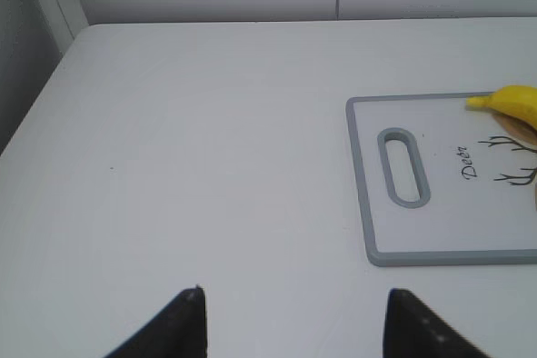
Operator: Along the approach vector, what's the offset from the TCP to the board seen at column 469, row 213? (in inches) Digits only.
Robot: 11.3
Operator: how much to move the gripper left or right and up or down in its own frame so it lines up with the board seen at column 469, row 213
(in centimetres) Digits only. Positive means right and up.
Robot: 16.5, -8.0
